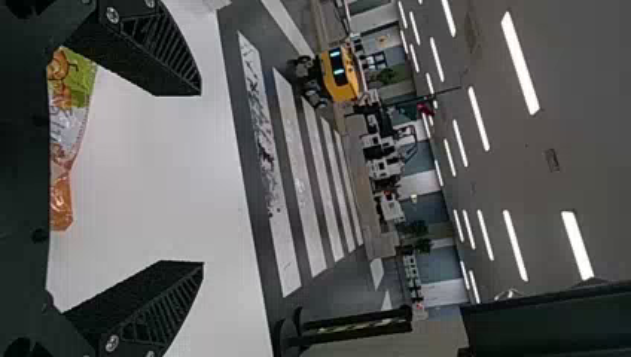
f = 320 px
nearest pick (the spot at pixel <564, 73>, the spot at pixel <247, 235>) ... The spot at pixel <247, 235>.
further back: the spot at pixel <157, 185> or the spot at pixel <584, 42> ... The spot at pixel <584, 42>.
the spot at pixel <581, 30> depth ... 2.61 m.
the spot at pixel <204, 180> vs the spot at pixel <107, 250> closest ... The spot at pixel <107, 250>.
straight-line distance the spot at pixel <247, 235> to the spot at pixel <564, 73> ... 3.17 m.
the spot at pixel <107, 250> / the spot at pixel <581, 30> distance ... 3.55 m.
